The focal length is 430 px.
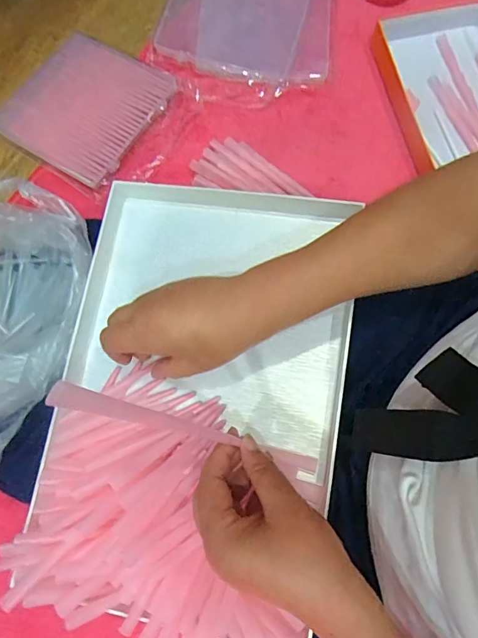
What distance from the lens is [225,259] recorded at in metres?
0.447

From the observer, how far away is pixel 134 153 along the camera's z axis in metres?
0.628

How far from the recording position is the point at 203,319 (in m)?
0.336

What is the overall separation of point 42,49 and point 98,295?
510mm

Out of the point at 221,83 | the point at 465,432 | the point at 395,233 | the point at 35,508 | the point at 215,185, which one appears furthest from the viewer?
the point at 221,83

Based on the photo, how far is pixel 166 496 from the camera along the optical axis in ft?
1.152

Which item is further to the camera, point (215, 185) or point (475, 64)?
point (475, 64)

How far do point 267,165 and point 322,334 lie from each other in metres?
0.329

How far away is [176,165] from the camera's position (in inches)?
24.81

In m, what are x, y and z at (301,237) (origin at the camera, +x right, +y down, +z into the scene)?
(0.063, -0.081, 0.437)

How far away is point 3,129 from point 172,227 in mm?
377

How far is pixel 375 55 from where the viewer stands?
0.666 meters

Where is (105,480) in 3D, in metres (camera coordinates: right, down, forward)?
(-0.110, 0.133, 0.355)

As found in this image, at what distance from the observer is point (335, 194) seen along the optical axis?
2.061 feet

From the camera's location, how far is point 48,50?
710 millimetres

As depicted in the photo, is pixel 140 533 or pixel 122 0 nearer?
pixel 140 533

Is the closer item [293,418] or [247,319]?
[247,319]

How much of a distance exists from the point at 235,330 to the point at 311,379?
0.103m

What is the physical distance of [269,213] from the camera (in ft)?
1.467

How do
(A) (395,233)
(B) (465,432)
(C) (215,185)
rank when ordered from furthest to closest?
(C) (215,185), (A) (395,233), (B) (465,432)

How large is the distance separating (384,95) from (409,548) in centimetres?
61.6

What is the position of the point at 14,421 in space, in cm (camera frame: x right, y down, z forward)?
(-21.7, 10.0, 42.5)
